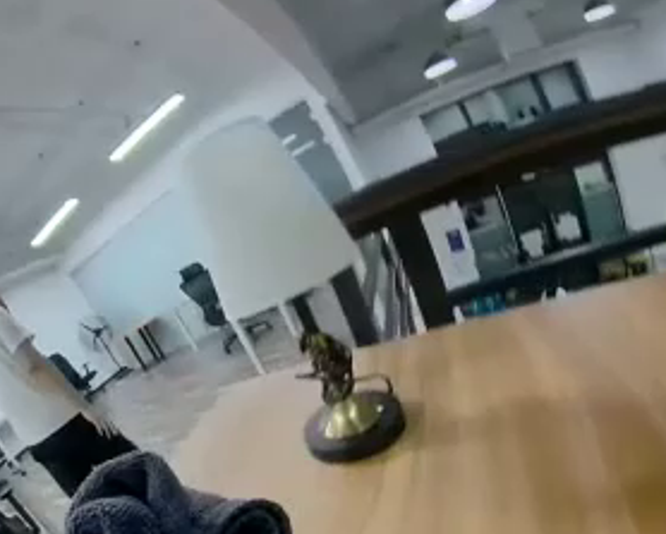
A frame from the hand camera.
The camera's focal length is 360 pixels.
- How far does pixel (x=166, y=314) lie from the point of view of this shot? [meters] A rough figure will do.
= 5.03
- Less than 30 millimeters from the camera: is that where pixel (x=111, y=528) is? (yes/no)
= No.
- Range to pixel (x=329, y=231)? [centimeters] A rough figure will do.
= 37
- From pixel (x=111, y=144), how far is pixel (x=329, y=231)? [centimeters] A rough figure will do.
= 565
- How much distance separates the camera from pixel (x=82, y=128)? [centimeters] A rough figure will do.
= 411
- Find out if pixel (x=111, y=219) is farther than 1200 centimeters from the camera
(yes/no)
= No.
